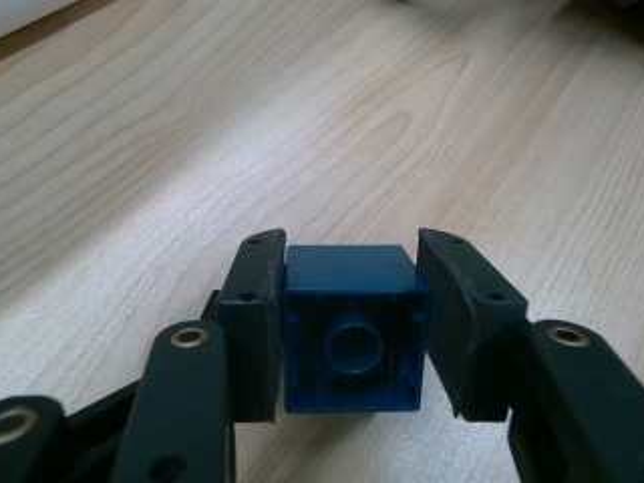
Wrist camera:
Query: Could you tell me whether the blue block would fit into a gap 5.5 centimeters wide?
Result: yes
Query: What's the camera depth reading for the blue block?
Result: 8.2 centimeters
